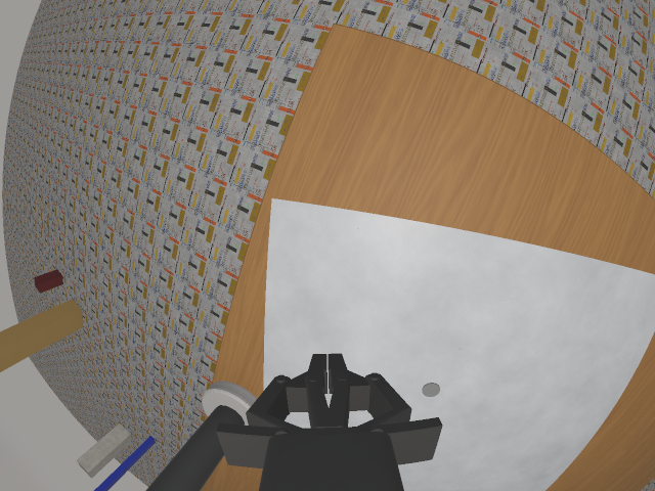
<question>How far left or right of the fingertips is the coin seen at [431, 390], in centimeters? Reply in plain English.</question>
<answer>Should be 10.2 centimeters to the right.</answer>
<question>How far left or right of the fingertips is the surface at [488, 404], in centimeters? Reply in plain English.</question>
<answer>Should be 16.7 centimeters to the right.</answer>
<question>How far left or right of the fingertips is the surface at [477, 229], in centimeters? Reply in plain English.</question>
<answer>Should be 11.9 centimeters to the right.</answer>
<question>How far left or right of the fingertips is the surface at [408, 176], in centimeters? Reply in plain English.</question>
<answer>Should be 6.4 centimeters to the right.</answer>
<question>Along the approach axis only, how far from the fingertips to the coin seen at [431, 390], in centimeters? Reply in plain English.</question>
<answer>7.8 centimeters or so.</answer>
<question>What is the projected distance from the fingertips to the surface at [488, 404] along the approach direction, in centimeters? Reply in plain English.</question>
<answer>About 6.2 centimeters, forward only.</answer>
